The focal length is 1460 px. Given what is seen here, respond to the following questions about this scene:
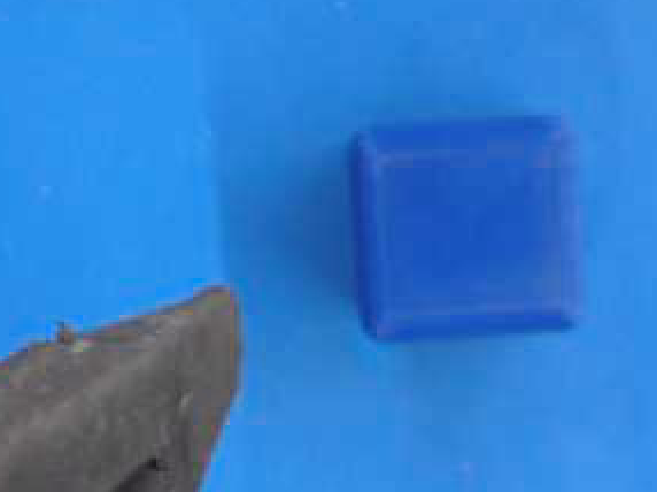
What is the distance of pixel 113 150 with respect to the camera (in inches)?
11.91

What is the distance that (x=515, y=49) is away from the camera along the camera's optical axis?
295mm

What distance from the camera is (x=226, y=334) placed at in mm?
163

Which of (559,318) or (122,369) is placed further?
(559,318)

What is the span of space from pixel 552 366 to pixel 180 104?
9.3 cm

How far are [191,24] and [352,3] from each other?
0.107 ft

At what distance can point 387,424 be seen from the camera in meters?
0.303

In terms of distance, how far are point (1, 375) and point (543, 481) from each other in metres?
0.191

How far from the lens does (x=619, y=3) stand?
293 millimetres

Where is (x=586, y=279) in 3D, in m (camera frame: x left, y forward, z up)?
(-0.053, 0.298, -0.007)

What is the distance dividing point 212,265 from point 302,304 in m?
0.020

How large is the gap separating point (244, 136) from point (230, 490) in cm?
7.3

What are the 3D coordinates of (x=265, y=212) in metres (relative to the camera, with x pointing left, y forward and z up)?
(0.013, 0.302, 0.007)

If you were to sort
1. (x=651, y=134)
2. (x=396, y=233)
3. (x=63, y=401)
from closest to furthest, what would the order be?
1. (x=63, y=401)
2. (x=396, y=233)
3. (x=651, y=134)

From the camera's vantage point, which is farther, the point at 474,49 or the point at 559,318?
the point at 474,49

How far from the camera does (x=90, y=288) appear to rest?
0.305 m

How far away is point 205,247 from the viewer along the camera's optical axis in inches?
11.93

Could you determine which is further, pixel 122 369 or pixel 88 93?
pixel 88 93

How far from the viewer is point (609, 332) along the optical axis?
0.981ft

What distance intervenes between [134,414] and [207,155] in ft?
0.561

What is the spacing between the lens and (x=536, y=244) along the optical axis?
0.838ft

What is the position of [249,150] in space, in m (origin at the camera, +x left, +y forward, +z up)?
(0.016, 0.301, 0.019)

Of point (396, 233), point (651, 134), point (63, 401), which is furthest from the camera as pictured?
point (651, 134)
